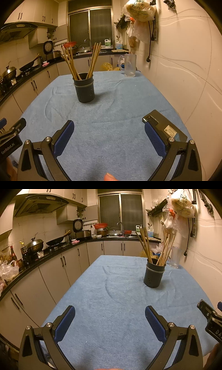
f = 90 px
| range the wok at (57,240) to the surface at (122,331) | 1391 mm. |
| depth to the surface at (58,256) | 898 mm. |
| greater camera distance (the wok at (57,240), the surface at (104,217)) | The surface at (104,217). |
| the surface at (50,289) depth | 812 mm. |
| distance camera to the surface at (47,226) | 970 mm. |
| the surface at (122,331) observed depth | 186 mm. |
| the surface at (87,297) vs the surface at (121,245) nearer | The surface at (87,297). |
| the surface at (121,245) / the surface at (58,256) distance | 1079 mm. |
